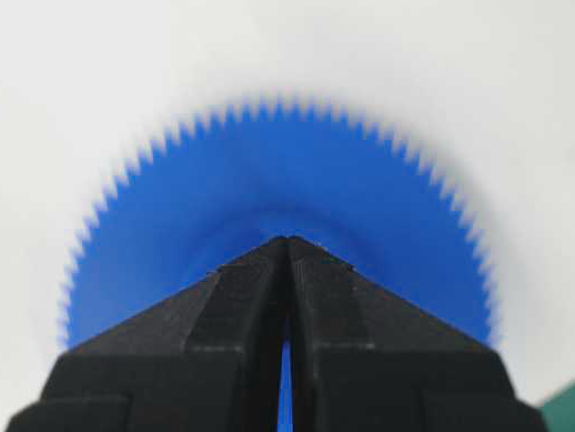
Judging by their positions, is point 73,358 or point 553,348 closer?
point 73,358

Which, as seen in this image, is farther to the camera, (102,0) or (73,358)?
(102,0)

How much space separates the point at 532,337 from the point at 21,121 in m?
0.18

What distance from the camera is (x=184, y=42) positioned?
236 millimetres

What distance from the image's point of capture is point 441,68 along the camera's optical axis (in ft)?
0.75

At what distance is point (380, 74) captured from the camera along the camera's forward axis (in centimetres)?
23.0

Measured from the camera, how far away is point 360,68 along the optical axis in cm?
23.1

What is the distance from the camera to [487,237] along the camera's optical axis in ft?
0.72

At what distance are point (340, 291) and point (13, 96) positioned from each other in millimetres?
172

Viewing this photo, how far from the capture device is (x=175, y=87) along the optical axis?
23.5 centimetres

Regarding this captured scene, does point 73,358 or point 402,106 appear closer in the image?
point 73,358

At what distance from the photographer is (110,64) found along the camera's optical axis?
23.8 centimetres

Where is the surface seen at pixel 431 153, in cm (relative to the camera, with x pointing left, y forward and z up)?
(-4.5, 22.6, 1.9)

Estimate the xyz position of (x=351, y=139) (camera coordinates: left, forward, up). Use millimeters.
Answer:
(-16, 180, 19)

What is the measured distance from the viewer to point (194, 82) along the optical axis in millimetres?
234

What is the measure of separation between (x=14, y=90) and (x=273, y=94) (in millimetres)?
86

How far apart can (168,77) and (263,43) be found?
33 mm
